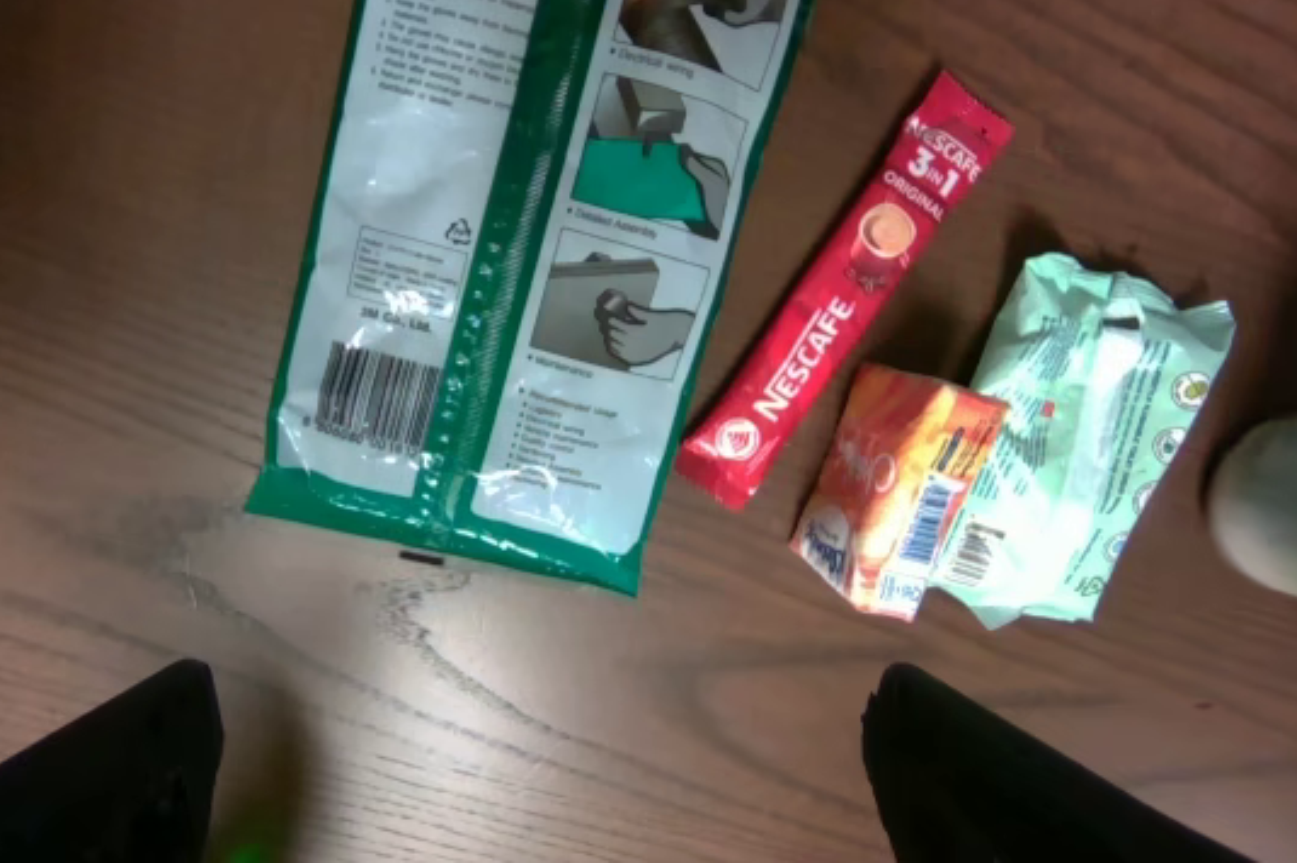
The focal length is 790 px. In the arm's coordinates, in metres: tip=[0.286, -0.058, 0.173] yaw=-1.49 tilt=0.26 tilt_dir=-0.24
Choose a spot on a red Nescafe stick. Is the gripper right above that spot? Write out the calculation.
Red Nescafe stick: at (953, 136)
Going straight down, the gripper lands at: (492, 424)
Offset right in the picture ≈ 0.149 m
Offset up in the picture ≈ 0.094 m
Picture right, in the arm's axes = (cos(yaw), sin(yaw)) = (cos(-1.49), sin(-1.49)) = (0.081, -0.997)
Picture up, in the arm's axes = (-sin(yaw), cos(yaw)) = (0.997, 0.081)
Move = offset right * picture right + offset up * picture up = 0.149 * (0.081, -0.997) + 0.094 * (0.997, 0.081) = (0.106, -0.141) m
New position = tip + move = (0.286, -0.058) + (0.106, -0.141) = (0.392, -0.199) m
Distance to move = sqrt(0.106^2 + (-0.141)^2) = 0.176 m
Lined up (within 0.02 m)? 0.176 >= 0.02, so no
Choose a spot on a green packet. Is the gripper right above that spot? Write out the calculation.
Green packet: at (556, 119)
Going straight down, the gripper lands at: (492, 424)
Offset right in the picture ≈ 0.019 m
Offset up in the picture ≈ 0.095 m
Picture right, in the arm's axes = (cos(yaw), sin(yaw)) = (cos(-1.49), sin(-1.49)) = (0.081, -0.997)
Picture up, in the arm's axes = (-sin(yaw), cos(yaw)) = (0.997, 0.081)
Move = offset right * picture right + offset up * picture up = 0.019 * (0.081, -0.997) + 0.095 * (0.997, 0.081) = (0.096, -0.011) m
New position = tip + move = (0.286, -0.058) + (0.096, -0.011) = (0.382, -0.069) m
Distance to move = sqrt(0.096^2 + (-0.011)^2) = 0.097 m
Lined up (within 0.02 m)? 0.097 >= 0.02, so no
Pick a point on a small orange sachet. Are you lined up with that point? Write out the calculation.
Small orange sachet: at (922, 425)
Going straight down, the gripper lands at: (492, 424)
Offset right in the picture ≈ 0.126 m
Offset up in the picture ≈ 0.007 m
Picture right, in the arm's axes = (cos(yaw), sin(yaw)) = (cos(-1.49), sin(-1.49)) = (0.081, -0.997)
Picture up, in the arm's axes = (-sin(yaw), cos(yaw)) = (0.997, 0.081)
Move = offset right * picture right + offset up * picture up = 0.126 * (0.081, -0.997) + 0.007 * (0.997, 0.081) = (0.017, -0.125) m
New position = tip + move = (0.286, -0.058) + (0.017, -0.125) = (0.303, -0.183) m
Distance to move = sqrt(0.017^2 + (-0.125)^2) = 0.126 m
Lined up (within 0.02 m)? 0.126 >= 0.02, so no
